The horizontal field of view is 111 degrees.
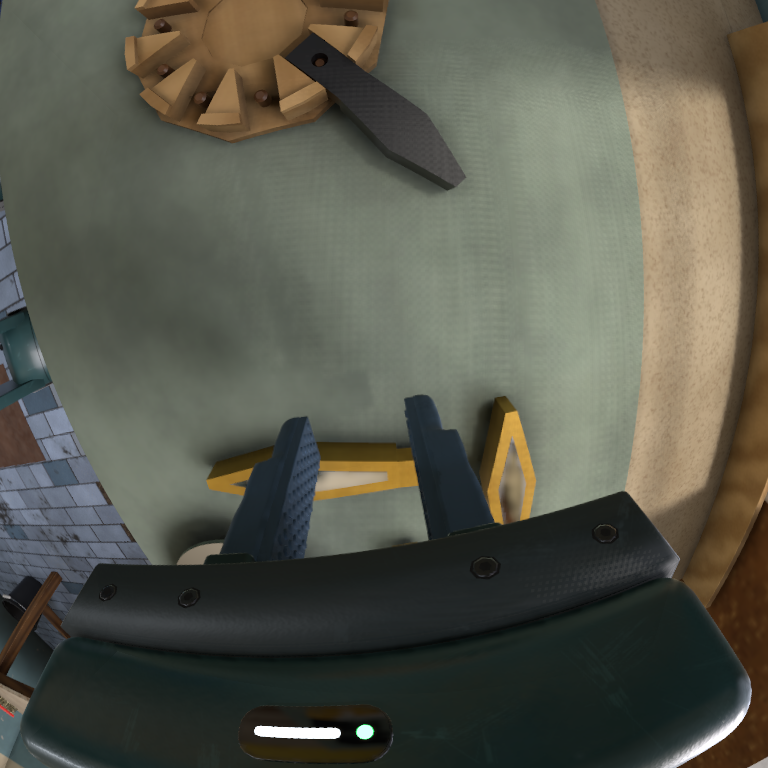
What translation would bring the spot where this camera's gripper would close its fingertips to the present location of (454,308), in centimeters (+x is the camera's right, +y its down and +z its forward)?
(4.2, -5.3, 2.9)

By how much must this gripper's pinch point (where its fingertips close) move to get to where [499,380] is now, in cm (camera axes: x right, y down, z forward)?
(6.8, -1.9, 4.4)

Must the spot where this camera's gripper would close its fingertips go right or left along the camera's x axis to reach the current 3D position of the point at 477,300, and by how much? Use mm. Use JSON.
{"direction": "right", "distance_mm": 53}

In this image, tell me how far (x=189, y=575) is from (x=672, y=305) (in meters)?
0.266

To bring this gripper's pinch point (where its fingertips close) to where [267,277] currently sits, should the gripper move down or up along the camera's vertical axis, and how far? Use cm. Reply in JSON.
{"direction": "up", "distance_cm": 6.6}

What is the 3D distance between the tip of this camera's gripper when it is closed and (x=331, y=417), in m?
0.051

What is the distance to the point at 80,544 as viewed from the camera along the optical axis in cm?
141.2

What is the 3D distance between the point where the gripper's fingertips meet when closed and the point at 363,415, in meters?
0.048

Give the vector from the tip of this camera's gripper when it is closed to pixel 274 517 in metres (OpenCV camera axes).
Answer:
(-0.019, 0.017, -0.057)

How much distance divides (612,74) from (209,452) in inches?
11.80

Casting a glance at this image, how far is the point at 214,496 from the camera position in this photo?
217 mm

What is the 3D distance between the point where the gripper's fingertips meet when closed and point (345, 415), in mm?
49

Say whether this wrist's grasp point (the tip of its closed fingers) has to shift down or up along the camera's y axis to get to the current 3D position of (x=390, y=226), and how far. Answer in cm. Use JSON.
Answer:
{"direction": "up", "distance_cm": 8.7}

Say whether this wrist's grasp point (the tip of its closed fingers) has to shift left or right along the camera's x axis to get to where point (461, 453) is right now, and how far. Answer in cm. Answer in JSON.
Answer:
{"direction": "right", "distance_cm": 3.0}

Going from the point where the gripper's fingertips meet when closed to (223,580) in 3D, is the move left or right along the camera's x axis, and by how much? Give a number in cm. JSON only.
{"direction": "left", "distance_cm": 1.9}

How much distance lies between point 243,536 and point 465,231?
150 millimetres

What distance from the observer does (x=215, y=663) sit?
0.143ft

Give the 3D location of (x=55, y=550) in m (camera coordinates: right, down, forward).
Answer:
(-1.731, 0.877, 1.439)

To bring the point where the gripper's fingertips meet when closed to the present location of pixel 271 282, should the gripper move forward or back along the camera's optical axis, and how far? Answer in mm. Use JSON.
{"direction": "forward", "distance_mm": 20}

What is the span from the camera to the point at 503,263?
17.3cm
